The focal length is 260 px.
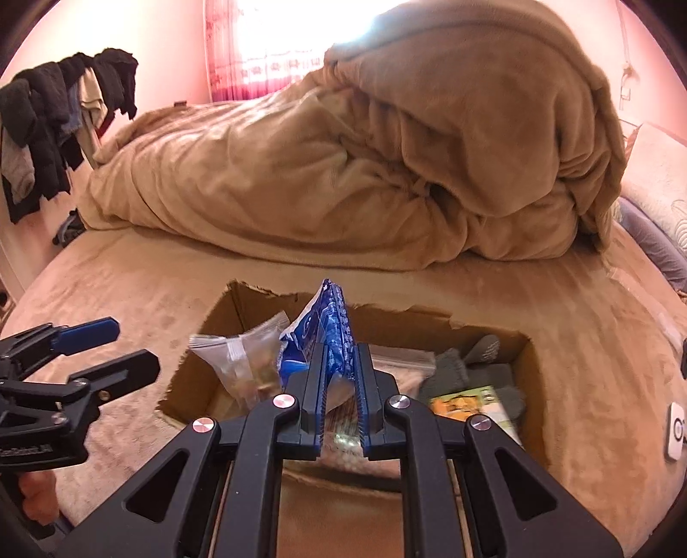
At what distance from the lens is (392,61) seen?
18.6 cm

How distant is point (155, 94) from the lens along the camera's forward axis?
1.396 metres

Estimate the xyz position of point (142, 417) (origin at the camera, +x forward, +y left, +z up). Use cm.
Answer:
(16.9, 18.2, -12.6)

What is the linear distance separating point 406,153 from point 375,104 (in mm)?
90

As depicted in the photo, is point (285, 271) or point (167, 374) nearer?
point (167, 374)

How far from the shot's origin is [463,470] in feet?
0.181

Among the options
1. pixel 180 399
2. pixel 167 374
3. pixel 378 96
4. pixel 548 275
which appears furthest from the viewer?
pixel 548 275

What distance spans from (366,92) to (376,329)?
0.291 meters

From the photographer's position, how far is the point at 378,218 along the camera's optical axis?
320 mm

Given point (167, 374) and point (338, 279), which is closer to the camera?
point (167, 374)

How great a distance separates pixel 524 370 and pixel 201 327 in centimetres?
24.9

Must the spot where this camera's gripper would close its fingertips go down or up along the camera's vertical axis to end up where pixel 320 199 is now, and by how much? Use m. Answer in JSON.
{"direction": "up", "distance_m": 0.133}

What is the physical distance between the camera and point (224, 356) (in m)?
0.157

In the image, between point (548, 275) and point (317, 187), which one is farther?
point (548, 275)

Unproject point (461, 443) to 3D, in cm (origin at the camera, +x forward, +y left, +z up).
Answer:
(6.0, -3.5, -4.7)

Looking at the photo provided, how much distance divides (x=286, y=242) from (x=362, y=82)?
23.0 cm

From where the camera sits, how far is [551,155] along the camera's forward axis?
18.4 cm

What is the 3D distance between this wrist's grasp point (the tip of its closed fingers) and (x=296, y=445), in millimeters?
68

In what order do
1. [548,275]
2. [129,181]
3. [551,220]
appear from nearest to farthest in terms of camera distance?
[551,220] → [548,275] → [129,181]

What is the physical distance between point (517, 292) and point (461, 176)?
173 millimetres

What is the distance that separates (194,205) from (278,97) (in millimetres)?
338

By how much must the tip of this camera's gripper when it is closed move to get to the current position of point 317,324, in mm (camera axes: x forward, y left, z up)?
(13, 13, 13)

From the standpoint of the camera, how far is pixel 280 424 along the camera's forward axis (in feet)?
0.226

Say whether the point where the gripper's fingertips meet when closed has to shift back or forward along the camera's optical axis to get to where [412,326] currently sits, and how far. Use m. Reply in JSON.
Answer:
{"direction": "forward", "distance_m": 0.061}

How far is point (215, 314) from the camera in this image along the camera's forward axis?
189 mm

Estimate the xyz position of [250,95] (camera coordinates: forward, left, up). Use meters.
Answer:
(2.082, 0.899, 1.886)

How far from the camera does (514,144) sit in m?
0.186
